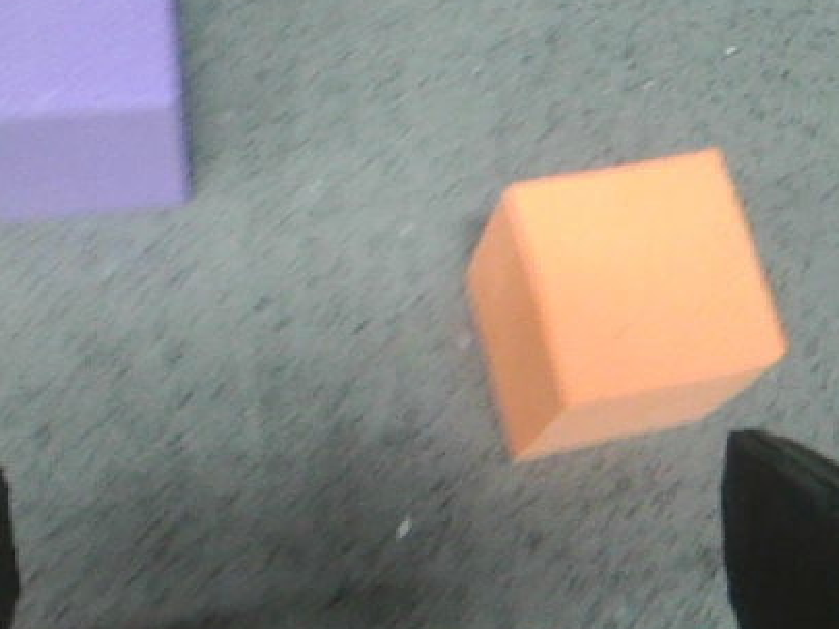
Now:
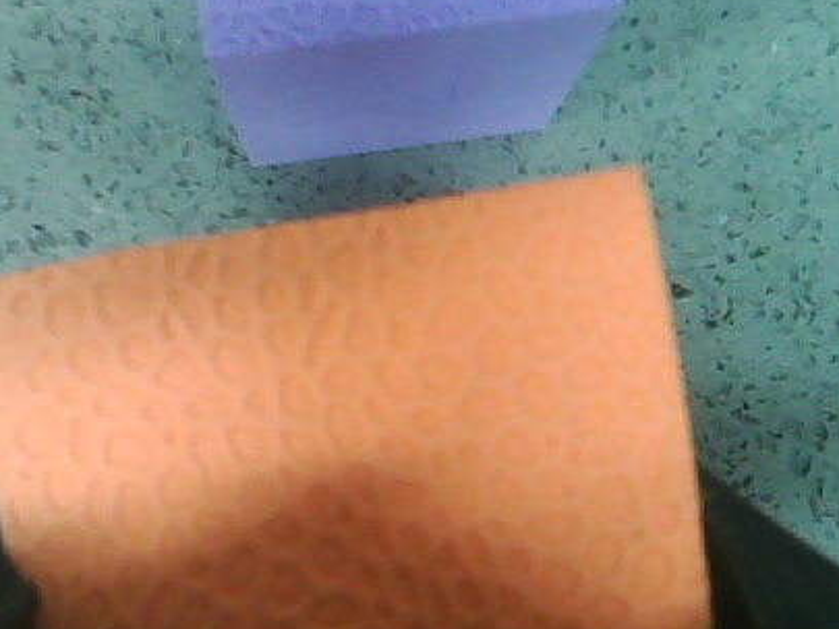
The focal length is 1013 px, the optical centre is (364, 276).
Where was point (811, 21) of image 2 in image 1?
[350, 151]
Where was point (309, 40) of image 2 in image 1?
out of view
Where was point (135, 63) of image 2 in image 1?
out of view
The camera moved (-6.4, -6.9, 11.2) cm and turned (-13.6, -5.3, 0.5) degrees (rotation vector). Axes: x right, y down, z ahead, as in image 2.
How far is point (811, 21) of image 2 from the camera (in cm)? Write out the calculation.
In image 1: (350, 151)
Lens distortion: small
With the camera's turn undone = (350, 151) rotated by (13.6, 5.3, -0.5) degrees = (444, -107)
Disparity in x = 444 − 811 = -367 px
Pixels from centre = 444 − 364 = 80 px
Depth = (focal length × move right − pixels from centre × move ahead) ÷ disparity = (1013 × (-6.4) − 80 × 11.2) ÷ (-367) = (-6483.2 − 896) ÷ (-367) = -7379.2 ÷ (-367) = 20.1 cm
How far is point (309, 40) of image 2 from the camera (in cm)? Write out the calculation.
In image 1: out of view, so can't triangulate
Depth ≈ 14.1 cm
